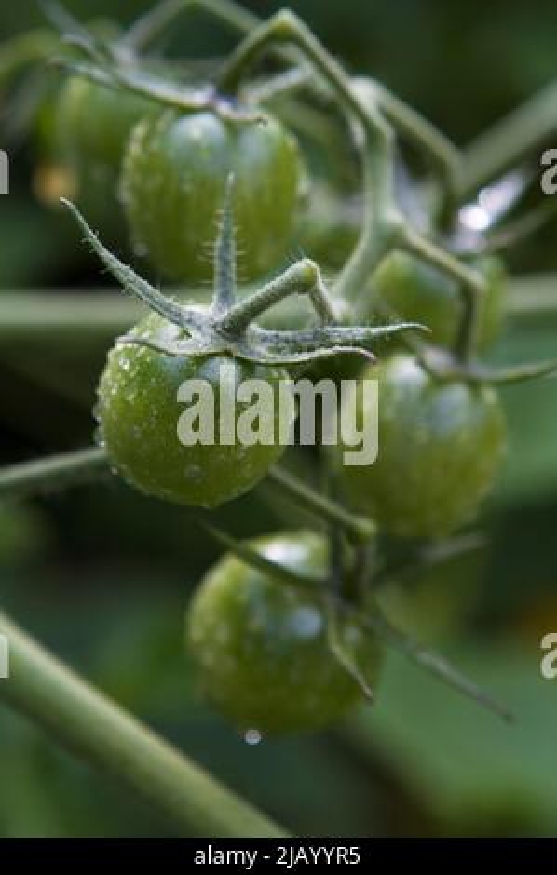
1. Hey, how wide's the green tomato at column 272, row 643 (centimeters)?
roughly 2.3cm
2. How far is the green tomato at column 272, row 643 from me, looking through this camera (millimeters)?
roughly 391mm
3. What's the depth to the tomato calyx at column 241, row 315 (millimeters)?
roughly 309mm
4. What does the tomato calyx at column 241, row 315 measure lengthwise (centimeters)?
roughly 3.8cm
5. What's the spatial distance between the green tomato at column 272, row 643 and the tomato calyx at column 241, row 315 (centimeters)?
roughly 9.2cm
